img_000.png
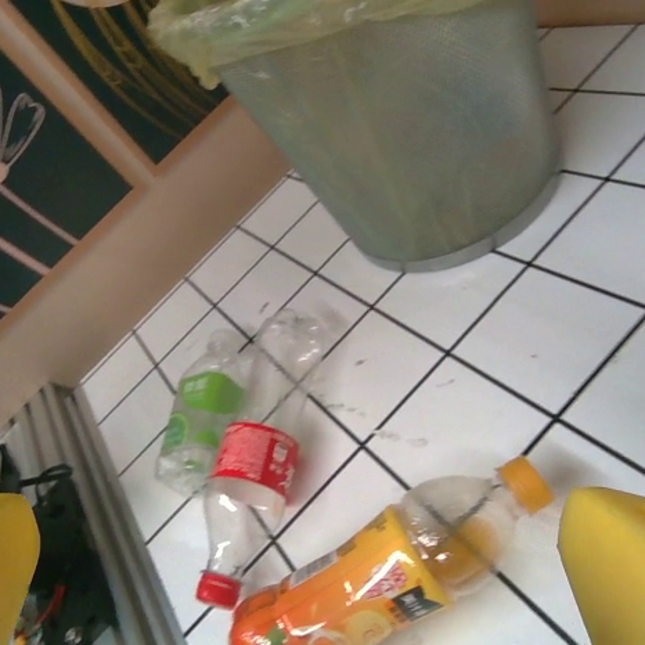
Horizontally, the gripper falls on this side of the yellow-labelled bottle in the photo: left
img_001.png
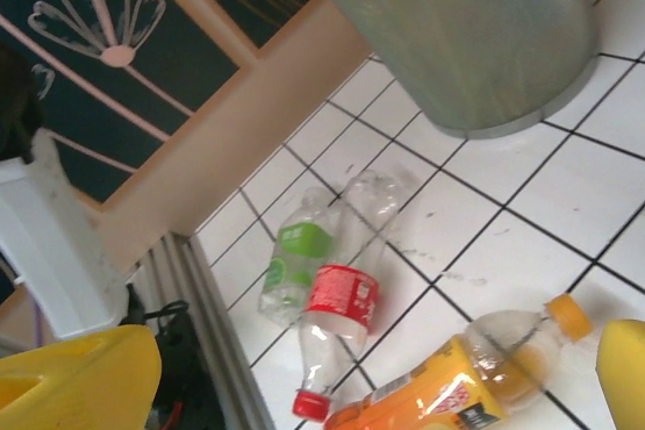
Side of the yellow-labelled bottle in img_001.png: right.
